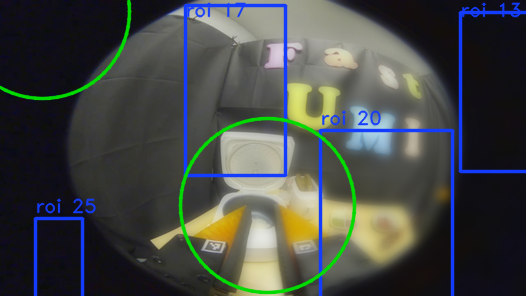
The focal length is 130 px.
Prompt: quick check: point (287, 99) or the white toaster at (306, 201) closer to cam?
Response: The white toaster at (306, 201)

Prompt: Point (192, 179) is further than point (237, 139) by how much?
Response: 413 mm

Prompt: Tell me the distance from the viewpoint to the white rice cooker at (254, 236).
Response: 253 mm

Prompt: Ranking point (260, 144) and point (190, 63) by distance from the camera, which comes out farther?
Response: Point (190, 63)

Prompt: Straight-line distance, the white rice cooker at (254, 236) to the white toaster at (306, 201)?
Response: 329 mm

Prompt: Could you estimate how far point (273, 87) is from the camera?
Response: 846 mm

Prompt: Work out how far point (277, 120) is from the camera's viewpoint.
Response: 866 mm

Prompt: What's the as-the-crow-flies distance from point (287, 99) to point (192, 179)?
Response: 931 mm

